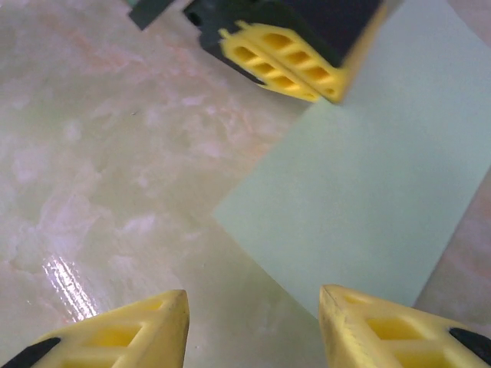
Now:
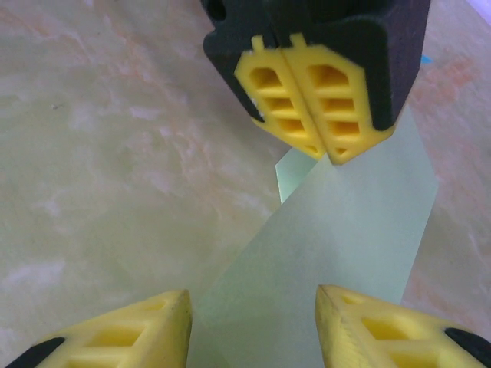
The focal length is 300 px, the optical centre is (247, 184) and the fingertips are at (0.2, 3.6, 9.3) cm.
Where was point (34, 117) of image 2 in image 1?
[123, 124]
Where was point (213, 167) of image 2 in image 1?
[253, 129]
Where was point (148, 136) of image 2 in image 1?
[198, 117]
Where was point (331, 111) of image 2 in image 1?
[299, 63]
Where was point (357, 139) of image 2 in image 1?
[332, 79]
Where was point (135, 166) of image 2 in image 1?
[192, 142]
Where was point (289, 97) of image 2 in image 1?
[266, 62]
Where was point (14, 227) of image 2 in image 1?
[123, 197]
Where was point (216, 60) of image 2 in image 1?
[211, 51]
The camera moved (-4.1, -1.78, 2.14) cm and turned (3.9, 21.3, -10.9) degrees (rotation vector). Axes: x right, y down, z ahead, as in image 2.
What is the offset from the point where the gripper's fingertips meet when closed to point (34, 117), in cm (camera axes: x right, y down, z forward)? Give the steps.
In image 1: (123, 124)
Lens distortion: small
Without the rotation = (123, 124) rotated by (-3.9, -21.3, 10.9) degrees = (-18, 92)
Shift in x = -18 - 34 = -52 px
Pixels from centre = -18 - 247 = -265 px
Depth = (focal length * move right - pixels from centre * move ahead) / shift = (300 * (-4.1) - (-265) * 2.14) / (-52) = (-1230 - (-567.1)) / (-52) = -662.9 / (-52) = 12.7 cm
Right of the camera ~ -9.2 cm
Down from the camera ~ -2.9 cm
Offset = (right, down, depth) - fingertips = (-9.2, -2.9, 12.7) - (0.2, 3.6, 9.3) = (-9.4, -6.5, 3.4) cm
If I closed now, would that point be between the fingertips? no
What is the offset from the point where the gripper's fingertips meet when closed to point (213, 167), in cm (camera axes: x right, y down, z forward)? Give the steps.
In image 1: (253, 129)
Lens distortion: small
Without the rotation = (253, 129) rotated by (-3.9, -21.3, 10.9) degrees = (147, 139)
Shift in x = 147 - 213 = -66 px
Pixels from centre = 147 - 247 = -100 px
Depth = (focal length * move right - pixels from centre * move ahead) / shift = (300 * (-4.1) - (-100) * 2.14) / (-66) = (-1230 - (-214)) / (-66) = -1016 / (-66) = 15.4 cm
Right of the camera = (x - centre x) * depth / focal length = (213 - 247) * 15.4 / 300 = -1.7 cm
Down from the camera = (y - centre y) * depth / focal length = (167 - 184) * 15.4 / 300 = -0.9 cm
Offset = (right, down, depth) - fingertips = (-1.7, -0.9, 15.4) - (0.2, 3.6, 9.3) = (-1.9, -4.5, 6.1) cm
If I closed now, would that point be between the fingertips? no
